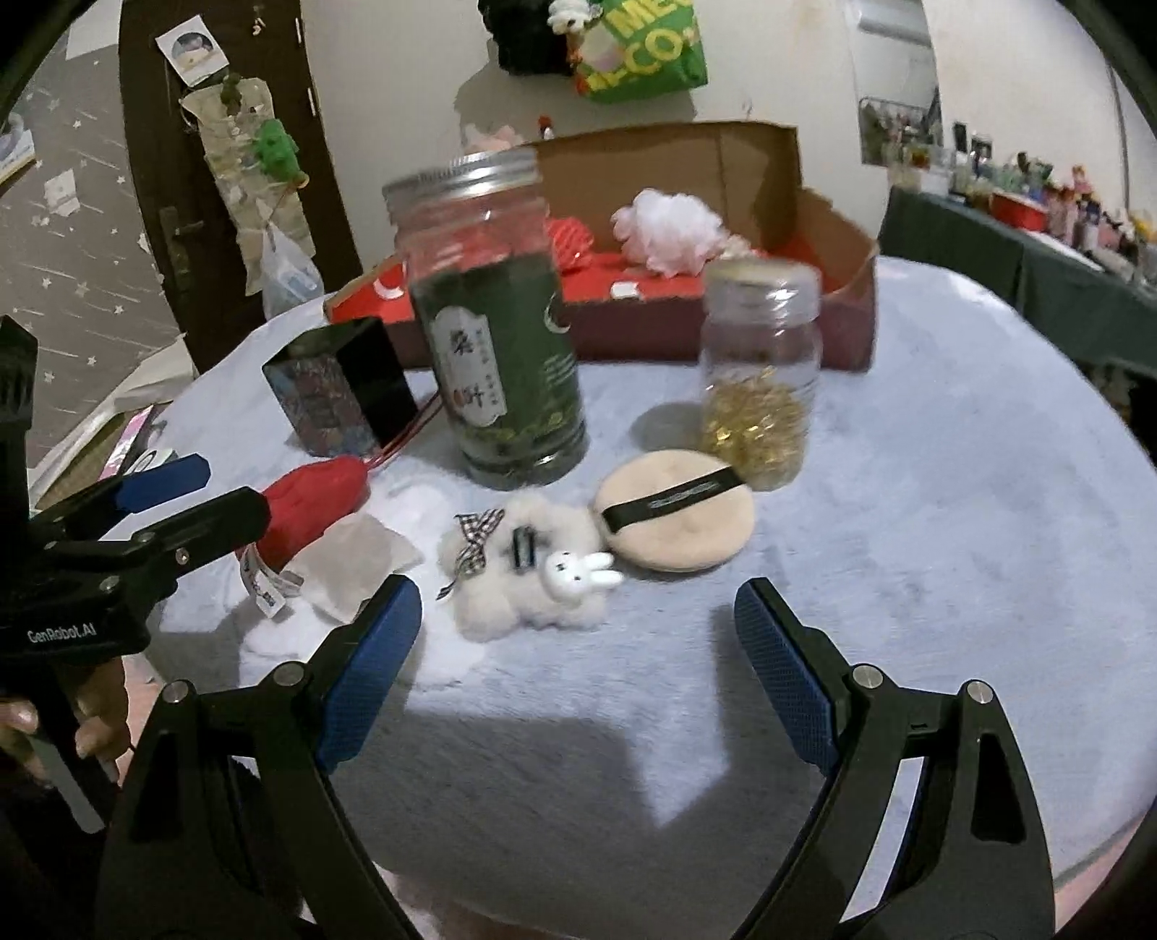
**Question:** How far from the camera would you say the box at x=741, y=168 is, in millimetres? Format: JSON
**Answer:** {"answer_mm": 345}

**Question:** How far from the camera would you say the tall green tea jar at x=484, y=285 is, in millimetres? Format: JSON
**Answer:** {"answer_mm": 133}

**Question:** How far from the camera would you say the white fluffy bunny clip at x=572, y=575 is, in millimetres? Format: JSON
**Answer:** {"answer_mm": 123}

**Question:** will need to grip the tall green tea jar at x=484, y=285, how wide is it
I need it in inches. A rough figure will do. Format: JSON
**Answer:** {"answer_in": 2}

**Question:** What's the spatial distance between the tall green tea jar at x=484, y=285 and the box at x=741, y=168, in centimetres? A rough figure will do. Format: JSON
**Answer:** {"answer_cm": 37}

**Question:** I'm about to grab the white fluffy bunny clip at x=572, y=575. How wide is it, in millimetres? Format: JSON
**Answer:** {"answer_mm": 13}

